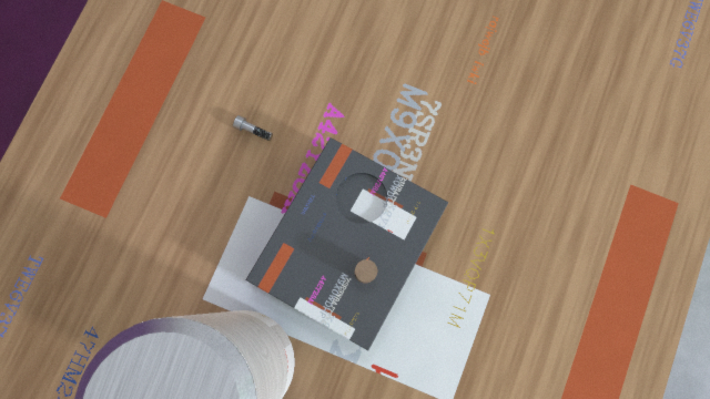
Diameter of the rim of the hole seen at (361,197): 2.6 cm
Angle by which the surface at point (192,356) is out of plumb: 90°
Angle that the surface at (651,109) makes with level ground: 0°
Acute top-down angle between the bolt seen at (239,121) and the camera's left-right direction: 25°
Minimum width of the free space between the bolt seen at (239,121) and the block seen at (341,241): 3.1 cm
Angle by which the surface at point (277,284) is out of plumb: 90°
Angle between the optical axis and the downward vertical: 10°
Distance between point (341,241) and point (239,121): 8.8 cm
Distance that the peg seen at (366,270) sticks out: 1.4 cm
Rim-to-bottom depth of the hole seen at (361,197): 0.3 cm
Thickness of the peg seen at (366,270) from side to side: 1.1 cm
